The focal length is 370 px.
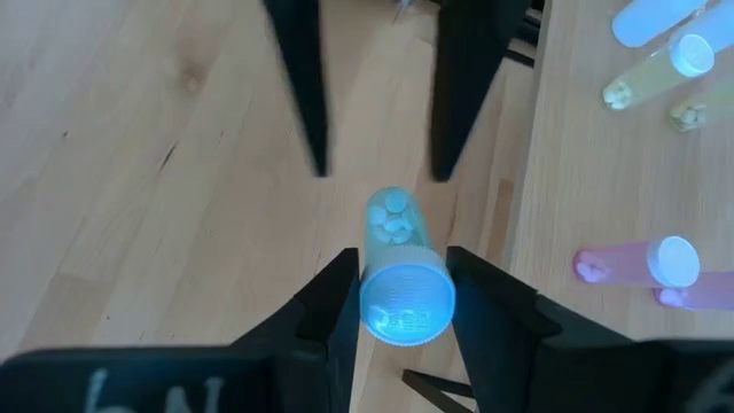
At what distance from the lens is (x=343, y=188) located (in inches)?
14.97

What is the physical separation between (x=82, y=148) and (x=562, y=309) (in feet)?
1.336

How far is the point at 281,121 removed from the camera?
0.382m

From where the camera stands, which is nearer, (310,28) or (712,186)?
(310,28)

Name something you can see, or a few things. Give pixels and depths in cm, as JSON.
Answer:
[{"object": "pale green vial", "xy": [648, 80], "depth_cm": 25.6}]

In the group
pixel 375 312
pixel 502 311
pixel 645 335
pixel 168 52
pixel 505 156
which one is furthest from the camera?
pixel 505 156

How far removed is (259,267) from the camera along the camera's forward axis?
0.347m

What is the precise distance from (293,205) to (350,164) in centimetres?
7.3

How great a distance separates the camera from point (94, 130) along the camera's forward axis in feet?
1.124

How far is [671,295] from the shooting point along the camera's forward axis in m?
0.252

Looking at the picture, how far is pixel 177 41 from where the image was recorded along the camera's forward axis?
37.7cm

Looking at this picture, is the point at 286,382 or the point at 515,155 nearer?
the point at 286,382

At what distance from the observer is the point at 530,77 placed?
1.512ft

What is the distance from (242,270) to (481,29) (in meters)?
0.310

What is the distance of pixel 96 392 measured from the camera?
3.4cm

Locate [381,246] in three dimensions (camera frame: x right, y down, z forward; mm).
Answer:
(5, 15, 127)

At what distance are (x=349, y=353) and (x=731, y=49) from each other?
1.438 feet

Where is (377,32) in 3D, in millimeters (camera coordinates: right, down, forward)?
(13, -198, 430)
